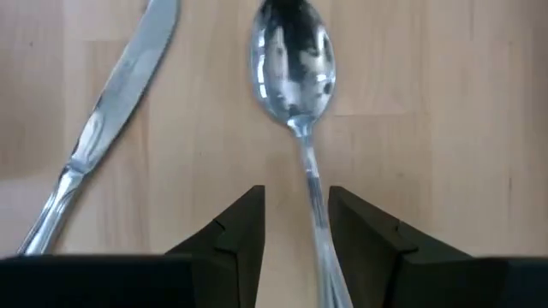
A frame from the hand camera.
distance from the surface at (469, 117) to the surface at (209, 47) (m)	0.14
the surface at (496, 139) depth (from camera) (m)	0.14
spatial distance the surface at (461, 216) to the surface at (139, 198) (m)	0.17
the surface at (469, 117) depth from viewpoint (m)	0.14
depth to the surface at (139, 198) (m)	0.15
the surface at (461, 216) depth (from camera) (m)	0.14
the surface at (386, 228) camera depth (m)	0.07
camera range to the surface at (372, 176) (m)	0.14
